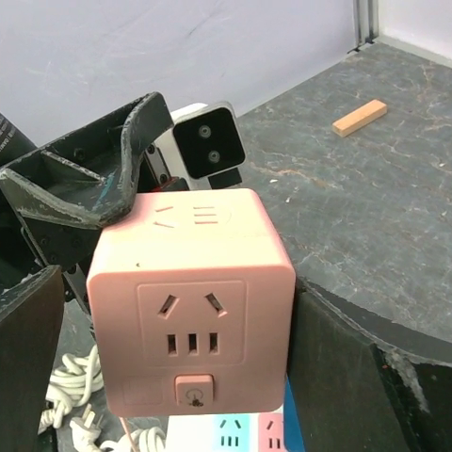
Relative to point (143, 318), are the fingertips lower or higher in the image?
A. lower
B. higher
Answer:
B. higher
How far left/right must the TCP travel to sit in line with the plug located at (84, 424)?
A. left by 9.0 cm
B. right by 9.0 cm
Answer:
A. left by 9.0 cm
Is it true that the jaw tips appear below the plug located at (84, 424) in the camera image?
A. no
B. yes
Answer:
A. no
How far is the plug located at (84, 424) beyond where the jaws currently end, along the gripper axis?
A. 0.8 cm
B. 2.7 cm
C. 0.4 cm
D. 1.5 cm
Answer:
B. 2.7 cm
